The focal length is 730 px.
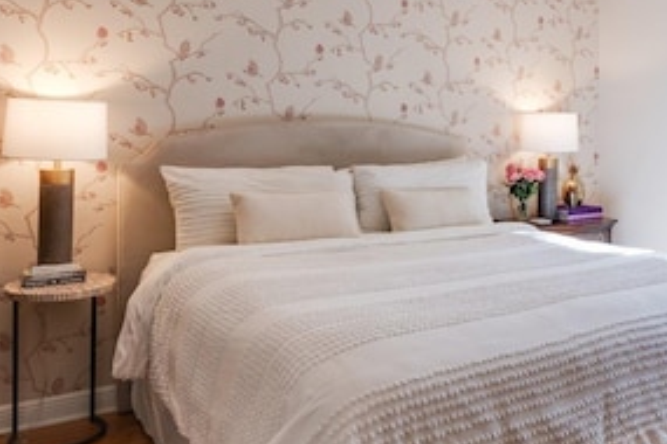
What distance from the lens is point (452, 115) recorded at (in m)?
4.24

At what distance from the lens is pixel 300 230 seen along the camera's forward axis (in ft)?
10.7

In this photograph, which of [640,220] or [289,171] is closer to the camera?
[289,171]

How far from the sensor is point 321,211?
3.30 meters

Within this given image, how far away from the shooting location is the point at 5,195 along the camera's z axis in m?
3.40

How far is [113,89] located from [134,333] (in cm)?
115

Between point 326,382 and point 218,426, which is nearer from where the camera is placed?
point 326,382

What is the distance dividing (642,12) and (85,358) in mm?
3601

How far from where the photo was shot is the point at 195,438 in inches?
90.4

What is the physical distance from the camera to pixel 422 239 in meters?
3.23

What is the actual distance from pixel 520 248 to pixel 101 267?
1884 mm

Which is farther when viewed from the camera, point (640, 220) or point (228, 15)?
point (640, 220)

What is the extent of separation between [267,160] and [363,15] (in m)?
0.96

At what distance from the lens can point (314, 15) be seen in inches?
149

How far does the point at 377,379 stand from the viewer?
5.45 feet

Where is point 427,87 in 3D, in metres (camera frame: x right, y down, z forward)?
(0.55, -0.78, 4.14)

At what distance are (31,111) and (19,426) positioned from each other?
136cm

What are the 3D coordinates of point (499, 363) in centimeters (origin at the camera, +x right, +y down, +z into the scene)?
(41, 34, 176)

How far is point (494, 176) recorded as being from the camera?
4438 mm

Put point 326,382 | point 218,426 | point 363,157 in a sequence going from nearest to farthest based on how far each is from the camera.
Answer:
point 326,382
point 218,426
point 363,157

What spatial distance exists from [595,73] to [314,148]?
214cm

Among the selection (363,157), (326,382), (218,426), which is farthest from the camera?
(363,157)

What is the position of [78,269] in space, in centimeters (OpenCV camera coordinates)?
(-98, 17, 325)
